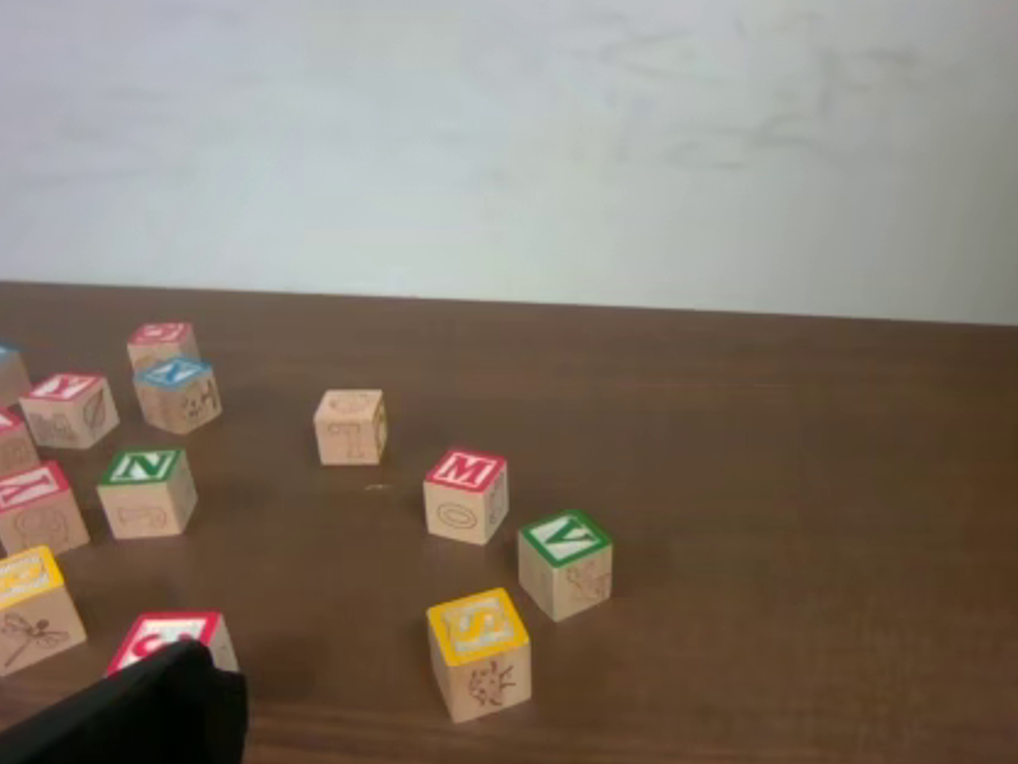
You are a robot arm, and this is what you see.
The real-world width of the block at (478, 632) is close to 3.4 cm.
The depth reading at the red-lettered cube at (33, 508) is 34.3 cm.
